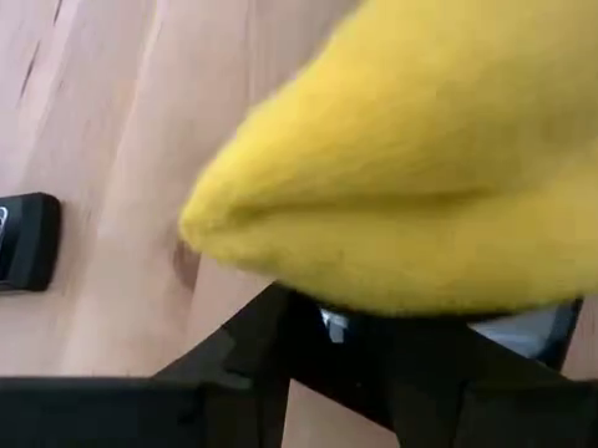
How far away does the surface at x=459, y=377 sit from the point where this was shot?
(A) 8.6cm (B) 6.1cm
(B) 6.1cm
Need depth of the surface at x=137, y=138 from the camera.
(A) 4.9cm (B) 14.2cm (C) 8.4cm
(B) 14.2cm
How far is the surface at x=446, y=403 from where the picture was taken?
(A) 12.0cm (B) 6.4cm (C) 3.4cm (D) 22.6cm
(B) 6.4cm
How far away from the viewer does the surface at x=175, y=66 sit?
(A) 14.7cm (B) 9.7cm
(A) 14.7cm
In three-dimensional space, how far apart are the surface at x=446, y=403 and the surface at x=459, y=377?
0.7cm
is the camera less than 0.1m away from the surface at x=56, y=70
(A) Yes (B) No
(B) No
